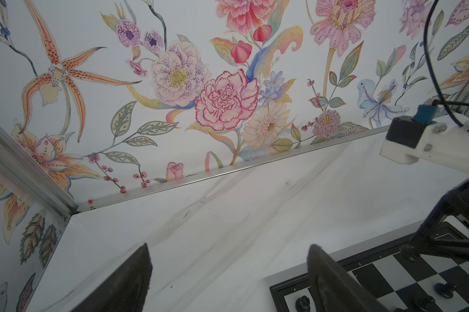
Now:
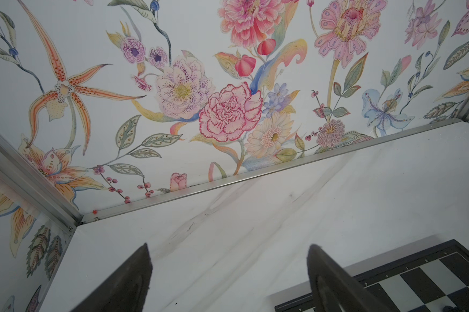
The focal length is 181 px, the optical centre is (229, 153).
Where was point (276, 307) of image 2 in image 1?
[271, 287]
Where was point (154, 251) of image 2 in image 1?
[150, 238]
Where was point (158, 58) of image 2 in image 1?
[153, 42]
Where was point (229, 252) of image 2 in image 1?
[224, 237]
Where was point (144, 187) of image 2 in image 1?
[140, 176]
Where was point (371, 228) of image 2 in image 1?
[366, 213]
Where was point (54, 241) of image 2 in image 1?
[49, 230]
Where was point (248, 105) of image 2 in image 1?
[245, 93]
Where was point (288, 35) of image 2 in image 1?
[284, 22]
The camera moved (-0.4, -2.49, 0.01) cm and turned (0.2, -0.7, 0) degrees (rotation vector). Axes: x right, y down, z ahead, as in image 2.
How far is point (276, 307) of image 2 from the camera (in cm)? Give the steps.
Match in image 1: (271, 287)
Lens distortion: small, but non-square pixels can throw off triangulation
Estimated depth: about 25.9 cm
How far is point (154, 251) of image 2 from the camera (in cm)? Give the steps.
Match in image 1: (150, 238)
Lens distortion: small, but non-square pixels can throw off triangulation
Estimated depth: about 36.4 cm
